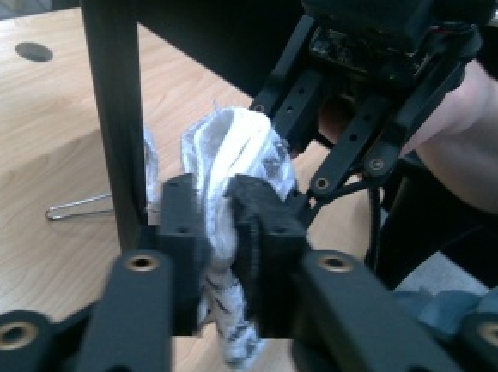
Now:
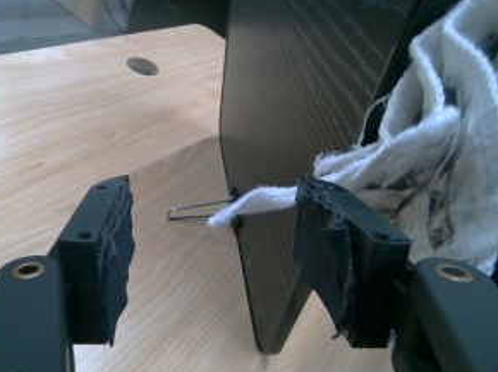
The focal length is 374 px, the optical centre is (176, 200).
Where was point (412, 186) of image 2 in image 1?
moved
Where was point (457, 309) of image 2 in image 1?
on the gripper
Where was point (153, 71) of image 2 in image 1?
[47, 56]
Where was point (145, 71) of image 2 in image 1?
[36, 57]
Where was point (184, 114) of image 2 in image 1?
[78, 102]
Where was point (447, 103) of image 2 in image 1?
moved
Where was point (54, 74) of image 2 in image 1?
out of view
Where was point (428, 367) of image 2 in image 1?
on the gripper
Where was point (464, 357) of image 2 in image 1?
on the gripper
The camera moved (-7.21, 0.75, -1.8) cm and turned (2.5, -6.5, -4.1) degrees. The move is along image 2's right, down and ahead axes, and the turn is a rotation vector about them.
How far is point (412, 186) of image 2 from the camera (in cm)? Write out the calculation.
Same point in image 1: it moved, so can't triangulate
Estimated depth ≈ 11.2 cm
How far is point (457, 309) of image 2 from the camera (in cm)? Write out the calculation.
Same point in image 1: it moves with the camera, so can't triangulate
Estimated depth ≈ 5.8 cm
